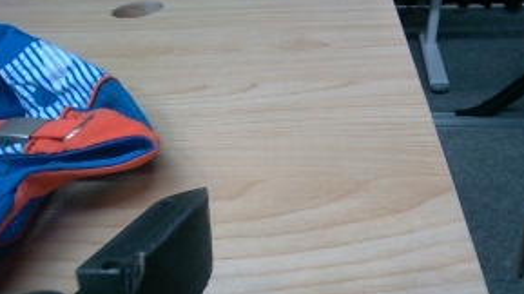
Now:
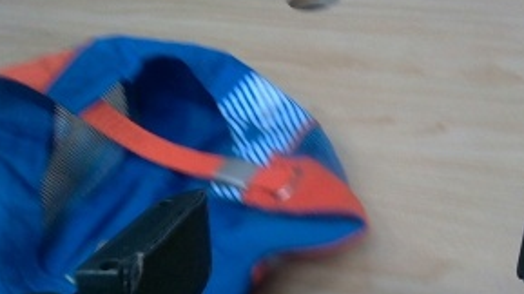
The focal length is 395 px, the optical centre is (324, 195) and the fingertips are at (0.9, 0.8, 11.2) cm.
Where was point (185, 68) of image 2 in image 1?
out of view
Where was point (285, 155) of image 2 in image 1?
[80, 109]
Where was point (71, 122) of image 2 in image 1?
out of view
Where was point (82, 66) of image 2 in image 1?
out of view
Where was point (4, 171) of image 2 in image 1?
out of view
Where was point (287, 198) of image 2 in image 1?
[73, 137]
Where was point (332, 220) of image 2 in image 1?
[123, 148]
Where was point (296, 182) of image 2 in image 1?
[86, 125]
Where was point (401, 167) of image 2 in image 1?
[214, 118]
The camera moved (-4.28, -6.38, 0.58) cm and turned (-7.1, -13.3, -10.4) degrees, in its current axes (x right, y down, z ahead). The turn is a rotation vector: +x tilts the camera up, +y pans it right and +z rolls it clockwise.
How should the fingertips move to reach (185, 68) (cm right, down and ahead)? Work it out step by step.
In image 1: out of view, so can't triangulate
Estimated depth ≈ 21.1 cm
Right of the camera = (x - centre x) · depth / focal length = (185 - 324) · 21.1 / 395 = -7.4 cm
Down from the camera = (y - centre y) · depth / focal length = (68 - 195) · 21.1 / 395 = -6.8 cm
Offset = (right, down, depth) - fingertips = (-7.4, -6.8, 21.1) - (0.9, 0.8, 11.2) = (-8.3, -7.6, 9.9) cm
Would closing now pinch that exact spot? no
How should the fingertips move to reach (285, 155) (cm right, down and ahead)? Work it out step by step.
In image 1: (80, 109)
Lens distortion: small
With the camera's turn undone = (80, 109) rotated by (7.1, 13.3, 10.4) degrees = (207, 35)
Disparity in y = 35 - 155 = -120 px
Pixels from centre = 35 - 195 = -160 px
Depth = (focal length · move down - pixels from centre · move ahead) / disparity = (395 · (-6.38) - (-160) · 0.58) / (-120) = (-2520.1 - (-92.8)) / (-120) = -2427.3 / (-120) = 20.2 cm
Right of the camera = (x - centre x) · depth / focal length = (285 - 324) · 20.2 / 395 = -2.0 cm
Down from the camera = (y - centre y) · depth / focal length = (155 - 195) · 20.2 / 395 = -2.0 cm
Offset = (right, down, depth) - fingertips = (-2.0, -2.0, 20.2) - (0.9, 0.8, 11.2) = (-2.9, -2.8, 9.0) cm
Would closing now pinch that exact spot? no
